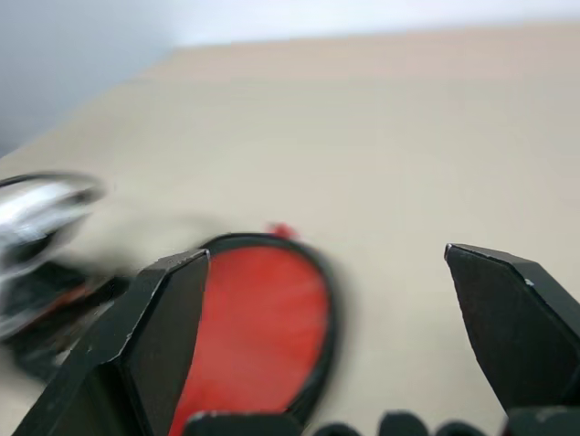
In camera coordinates, the surface at column 115, row 339 has a depth of 6.0 centimeters.
In this image, the depth of the surface at column 134, row 299 is roughly 6.9 centimeters.
The segment joining the surface at column 285, row 247 and the surface at column 322, row 334 has a length of 7.9 centimeters.
The camera sees the surface at column 285, row 247 at a depth of 28.0 centimeters.
The range from the camera to the surface at column 322, row 334 is 22.4 centimeters.
The surface at column 335, row 313 sits 23.1 centimeters from the camera.
From the lens, the surface at column 227, row 239 is about 29.9 centimeters away.
